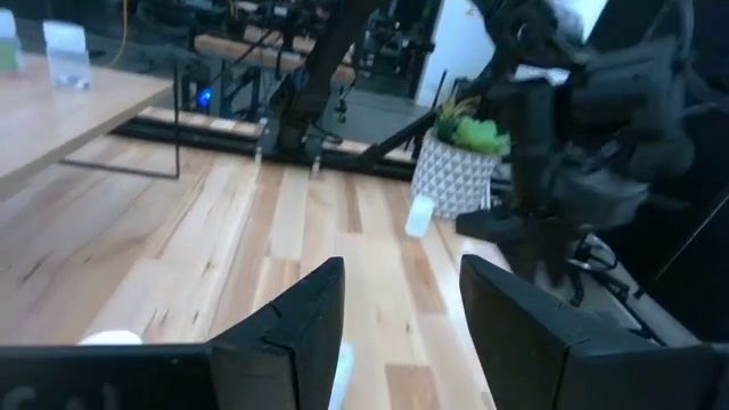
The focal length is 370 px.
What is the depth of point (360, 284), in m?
0.448
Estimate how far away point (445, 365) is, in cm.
36.6
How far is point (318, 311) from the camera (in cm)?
7.3
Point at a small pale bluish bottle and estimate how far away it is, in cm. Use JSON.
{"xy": [66, 52], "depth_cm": 37.9}
